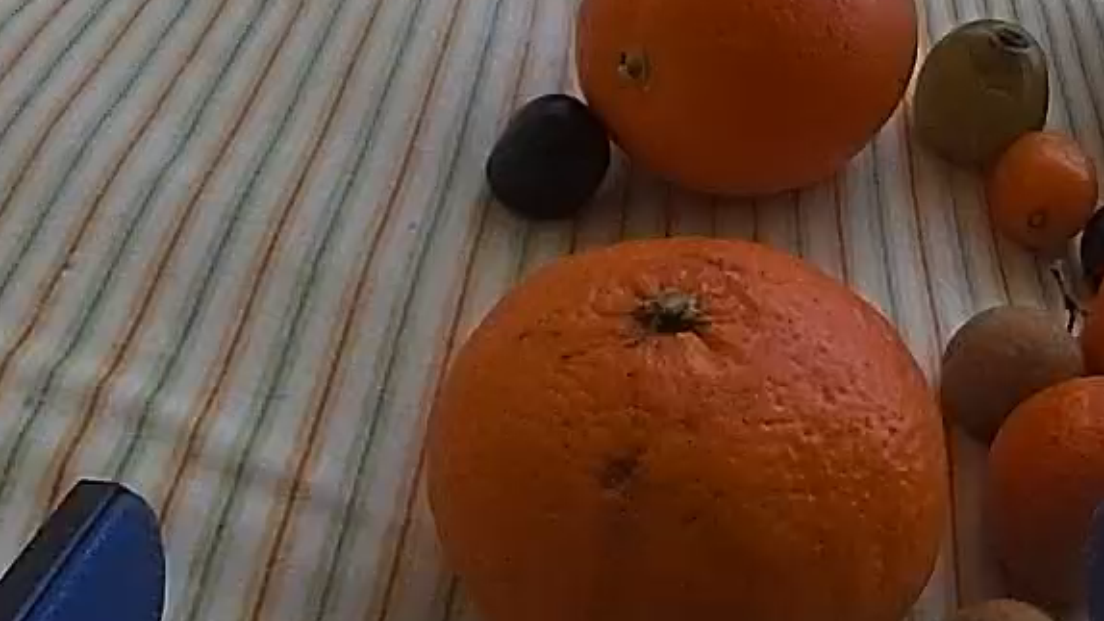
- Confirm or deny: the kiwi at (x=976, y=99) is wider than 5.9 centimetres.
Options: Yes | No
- No
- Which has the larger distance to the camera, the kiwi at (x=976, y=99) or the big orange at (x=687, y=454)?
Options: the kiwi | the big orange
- the kiwi
